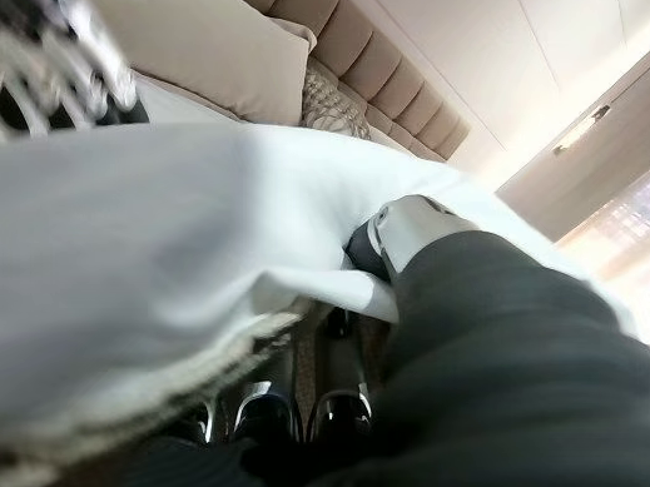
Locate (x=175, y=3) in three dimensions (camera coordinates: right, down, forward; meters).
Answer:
(-0.317, -0.514, 0.806)

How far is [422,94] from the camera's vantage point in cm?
167.0

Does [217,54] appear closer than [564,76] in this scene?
Yes

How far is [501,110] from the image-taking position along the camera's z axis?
7.134ft

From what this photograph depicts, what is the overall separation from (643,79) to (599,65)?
0.842 ft

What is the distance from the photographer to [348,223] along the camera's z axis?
9.7 centimetres

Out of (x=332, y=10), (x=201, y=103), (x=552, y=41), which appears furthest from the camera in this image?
(x=552, y=41)

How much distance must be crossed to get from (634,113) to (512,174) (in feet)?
2.22

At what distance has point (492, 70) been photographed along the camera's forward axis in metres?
1.92

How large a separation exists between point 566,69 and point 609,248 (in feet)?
3.37

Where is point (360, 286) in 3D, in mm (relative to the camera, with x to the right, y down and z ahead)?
(8, 9, 86)

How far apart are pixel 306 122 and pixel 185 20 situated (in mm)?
365

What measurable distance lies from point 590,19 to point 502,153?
780 millimetres

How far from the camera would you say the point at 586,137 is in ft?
7.71

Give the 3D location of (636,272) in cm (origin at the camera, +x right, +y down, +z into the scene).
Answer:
(169.3, 15.6, 217.9)

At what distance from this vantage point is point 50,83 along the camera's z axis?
0.14m

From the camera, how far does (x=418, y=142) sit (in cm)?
183.4

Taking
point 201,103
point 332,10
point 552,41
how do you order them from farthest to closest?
point 552,41, point 332,10, point 201,103

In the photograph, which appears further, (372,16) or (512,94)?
(512,94)

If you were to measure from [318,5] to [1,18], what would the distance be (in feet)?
4.20

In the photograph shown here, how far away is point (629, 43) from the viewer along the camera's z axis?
83.94 inches

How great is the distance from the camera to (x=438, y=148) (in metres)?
1.95
